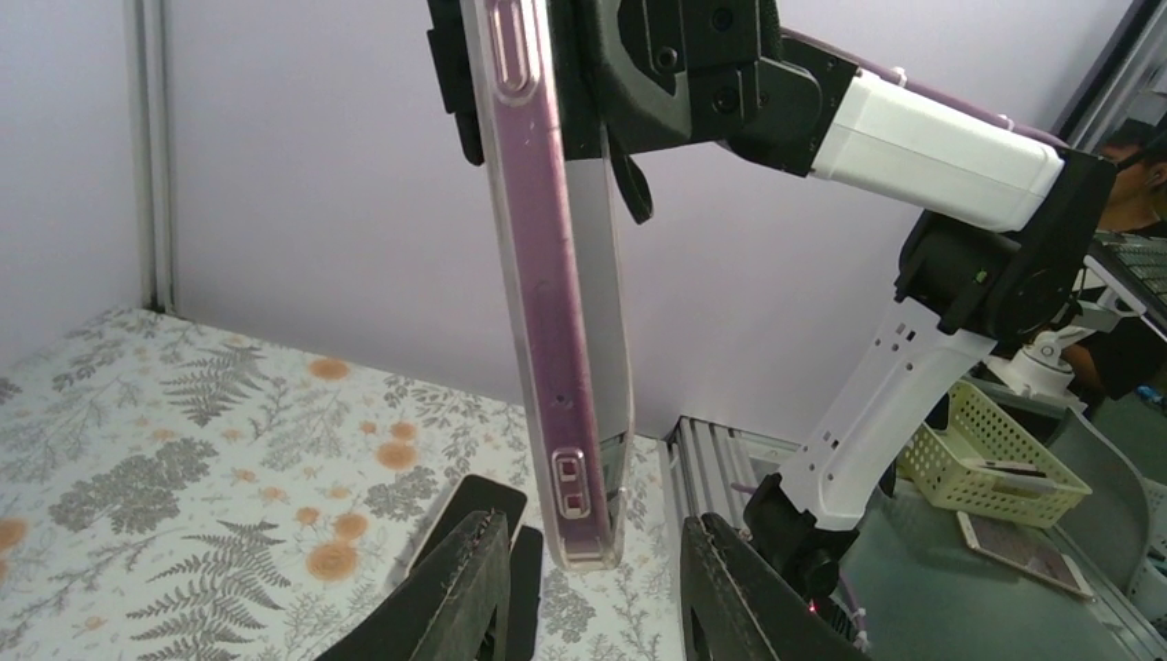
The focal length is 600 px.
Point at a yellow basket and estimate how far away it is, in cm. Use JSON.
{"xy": [975, 489], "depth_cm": 80.5}
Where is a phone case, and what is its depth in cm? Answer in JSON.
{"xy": [564, 306], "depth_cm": 8.8}
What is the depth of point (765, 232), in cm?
73.9
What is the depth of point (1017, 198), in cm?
35.5
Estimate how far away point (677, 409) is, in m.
0.858
